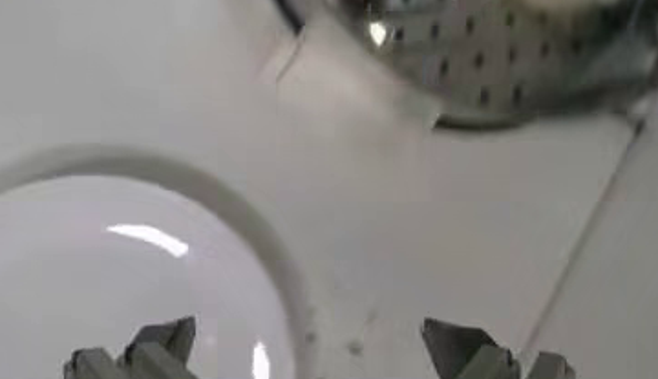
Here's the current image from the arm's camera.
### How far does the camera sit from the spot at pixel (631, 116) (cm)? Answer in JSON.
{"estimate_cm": 59.9}

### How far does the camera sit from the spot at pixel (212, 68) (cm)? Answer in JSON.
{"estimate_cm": 48.0}

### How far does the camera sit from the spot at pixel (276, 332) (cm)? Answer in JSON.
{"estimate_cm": 47.7}

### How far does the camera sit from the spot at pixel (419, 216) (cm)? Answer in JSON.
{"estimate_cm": 53.9}

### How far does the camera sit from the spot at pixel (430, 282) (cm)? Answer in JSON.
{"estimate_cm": 54.5}

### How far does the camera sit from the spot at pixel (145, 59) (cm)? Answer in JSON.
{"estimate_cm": 46.4}

